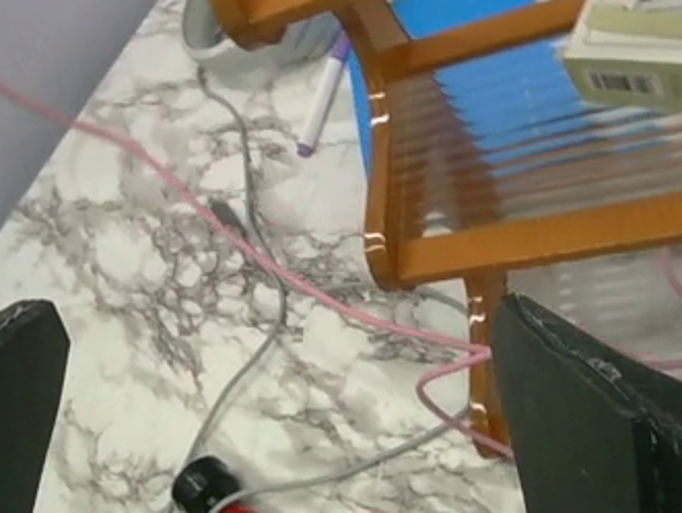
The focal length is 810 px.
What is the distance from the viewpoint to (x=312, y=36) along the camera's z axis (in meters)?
0.69

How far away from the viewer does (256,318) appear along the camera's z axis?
0.62 meters

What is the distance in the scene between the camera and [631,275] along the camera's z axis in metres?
0.49

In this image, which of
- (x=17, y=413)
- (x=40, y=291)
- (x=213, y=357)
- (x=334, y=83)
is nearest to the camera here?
(x=17, y=413)

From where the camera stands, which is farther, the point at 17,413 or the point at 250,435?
the point at 250,435

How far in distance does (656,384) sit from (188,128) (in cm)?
70.4

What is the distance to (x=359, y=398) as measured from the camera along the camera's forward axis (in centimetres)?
54.0

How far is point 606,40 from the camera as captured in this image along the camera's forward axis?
0.34 meters

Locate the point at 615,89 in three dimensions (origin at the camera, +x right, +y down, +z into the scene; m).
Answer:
(0.117, -0.072, 0.348)

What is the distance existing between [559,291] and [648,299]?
52 millimetres

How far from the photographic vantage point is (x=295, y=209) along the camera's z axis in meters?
0.65

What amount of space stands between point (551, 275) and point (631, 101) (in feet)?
0.60

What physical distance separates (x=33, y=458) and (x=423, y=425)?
15.55 inches

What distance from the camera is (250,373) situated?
594 millimetres

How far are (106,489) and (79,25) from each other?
1.777ft

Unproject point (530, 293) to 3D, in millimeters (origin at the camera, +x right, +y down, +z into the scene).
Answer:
(118, 23, 515)

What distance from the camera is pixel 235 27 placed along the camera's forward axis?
0.29 metres

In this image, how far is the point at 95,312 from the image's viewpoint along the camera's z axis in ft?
2.32

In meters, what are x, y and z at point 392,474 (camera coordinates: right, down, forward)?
(0.031, 0.133, 0.505)

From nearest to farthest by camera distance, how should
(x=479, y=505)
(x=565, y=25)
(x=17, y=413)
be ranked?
1. (x=17, y=413)
2. (x=565, y=25)
3. (x=479, y=505)

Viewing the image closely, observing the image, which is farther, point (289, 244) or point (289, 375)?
point (289, 244)

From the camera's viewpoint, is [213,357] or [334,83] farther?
[334,83]

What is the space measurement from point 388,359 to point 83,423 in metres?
0.27
